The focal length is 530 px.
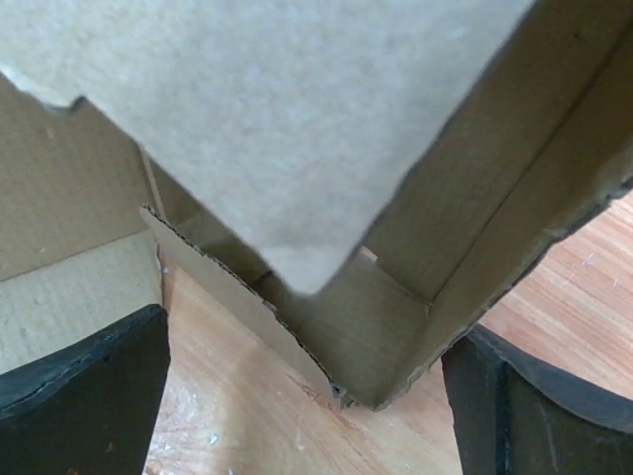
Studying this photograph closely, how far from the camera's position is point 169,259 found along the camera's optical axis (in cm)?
21.5

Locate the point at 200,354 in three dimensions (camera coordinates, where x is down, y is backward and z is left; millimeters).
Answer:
(44, -201, 44)

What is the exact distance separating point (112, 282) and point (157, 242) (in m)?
0.023

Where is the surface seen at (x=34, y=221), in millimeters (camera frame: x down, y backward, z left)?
(-5, -175, 93)

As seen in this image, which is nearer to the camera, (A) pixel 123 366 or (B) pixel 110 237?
(A) pixel 123 366

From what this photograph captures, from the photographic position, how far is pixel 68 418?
9.1 cm

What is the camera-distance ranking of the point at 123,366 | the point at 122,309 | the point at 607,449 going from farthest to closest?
the point at 122,309
the point at 123,366
the point at 607,449

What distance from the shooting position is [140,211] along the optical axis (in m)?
0.194

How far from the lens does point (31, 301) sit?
200mm

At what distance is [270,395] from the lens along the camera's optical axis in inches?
7.66

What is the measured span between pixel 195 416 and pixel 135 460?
7.0 centimetres

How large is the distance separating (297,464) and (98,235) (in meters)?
0.112

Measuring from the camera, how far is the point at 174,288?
0.694 ft

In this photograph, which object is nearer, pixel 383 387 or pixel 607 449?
pixel 607 449

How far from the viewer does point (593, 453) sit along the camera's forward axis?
6.4 cm

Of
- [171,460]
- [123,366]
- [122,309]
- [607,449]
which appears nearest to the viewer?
[607,449]

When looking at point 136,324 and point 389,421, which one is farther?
point 389,421

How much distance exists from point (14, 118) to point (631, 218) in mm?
230

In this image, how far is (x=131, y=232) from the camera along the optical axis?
0.211 metres

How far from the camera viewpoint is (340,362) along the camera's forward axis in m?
0.195

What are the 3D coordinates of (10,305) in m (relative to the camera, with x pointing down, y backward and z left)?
(0.025, -0.198, 0.114)

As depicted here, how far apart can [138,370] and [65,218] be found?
0.083m

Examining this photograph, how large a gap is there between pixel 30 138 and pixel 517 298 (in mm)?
177
